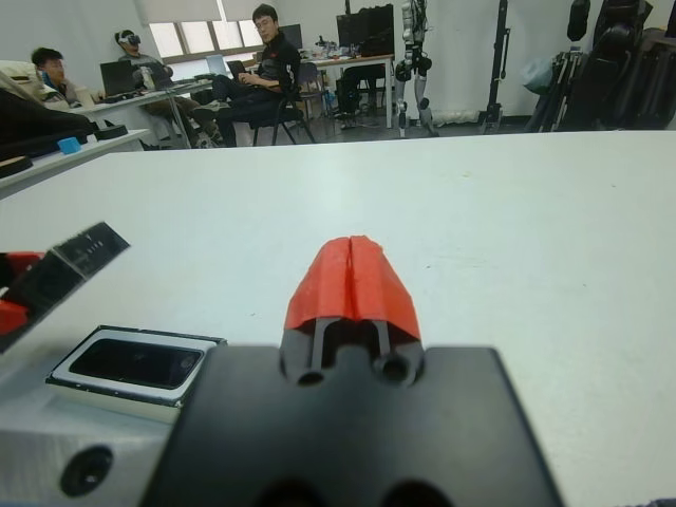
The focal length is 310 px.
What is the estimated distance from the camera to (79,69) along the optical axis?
265.4 cm

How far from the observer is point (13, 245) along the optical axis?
1.361ft

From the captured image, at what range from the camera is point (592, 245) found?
26.9cm

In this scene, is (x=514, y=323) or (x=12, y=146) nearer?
(x=514, y=323)

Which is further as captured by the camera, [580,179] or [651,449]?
[580,179]

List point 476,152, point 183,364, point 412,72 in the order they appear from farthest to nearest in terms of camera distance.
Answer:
point 412,72 > point 476,152 > point 183,364

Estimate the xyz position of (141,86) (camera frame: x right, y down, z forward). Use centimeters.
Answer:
(-182.4, -165.1, 274.2)

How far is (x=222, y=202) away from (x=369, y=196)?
0.212 metres

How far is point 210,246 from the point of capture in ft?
1.138

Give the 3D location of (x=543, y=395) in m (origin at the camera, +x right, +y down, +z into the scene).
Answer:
(0.104, 0.065, 0.167)

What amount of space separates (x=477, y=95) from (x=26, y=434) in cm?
345.9

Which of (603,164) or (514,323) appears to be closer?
(514,323)

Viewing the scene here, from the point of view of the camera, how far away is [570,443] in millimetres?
146

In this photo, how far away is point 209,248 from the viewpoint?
1.122 ft

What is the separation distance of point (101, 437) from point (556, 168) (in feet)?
1.749

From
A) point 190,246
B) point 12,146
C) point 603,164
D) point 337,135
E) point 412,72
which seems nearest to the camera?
point 190,246

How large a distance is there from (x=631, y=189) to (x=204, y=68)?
4.585 metres

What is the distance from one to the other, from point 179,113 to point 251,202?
3.091 m

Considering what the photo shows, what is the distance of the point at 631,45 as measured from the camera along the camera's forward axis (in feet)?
4.641

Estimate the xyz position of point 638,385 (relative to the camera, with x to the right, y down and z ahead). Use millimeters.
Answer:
(155, 59, 165)

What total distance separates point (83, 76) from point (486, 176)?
12.273 feet

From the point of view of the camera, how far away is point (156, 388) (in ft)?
0.572

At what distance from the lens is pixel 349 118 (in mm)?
3596
